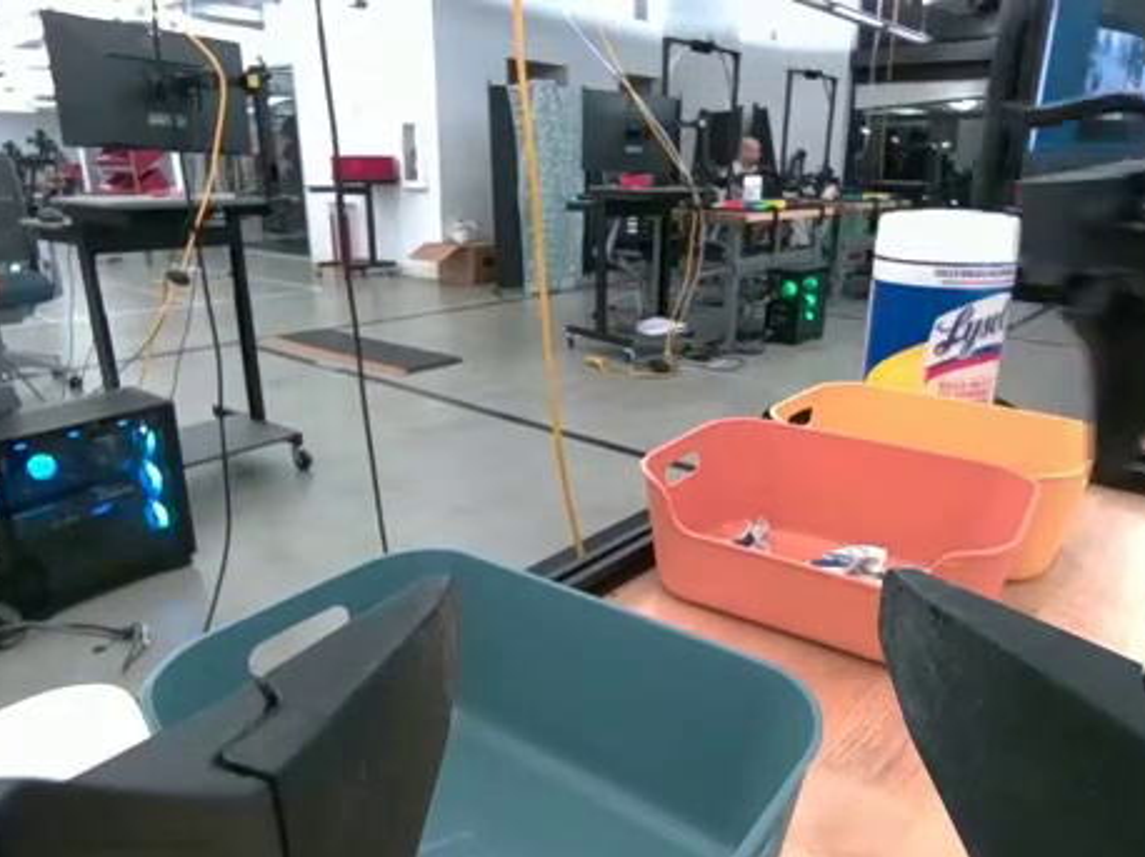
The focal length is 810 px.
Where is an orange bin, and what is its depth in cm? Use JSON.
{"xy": [841, 490], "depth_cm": 53.5}
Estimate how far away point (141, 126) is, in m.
1.809
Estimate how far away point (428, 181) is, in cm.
475.3
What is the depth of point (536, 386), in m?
3.303
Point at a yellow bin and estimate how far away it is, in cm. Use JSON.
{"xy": [1036, 445], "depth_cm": 56.2}
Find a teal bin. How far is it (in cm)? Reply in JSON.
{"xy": [628, 753], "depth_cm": 31.6}
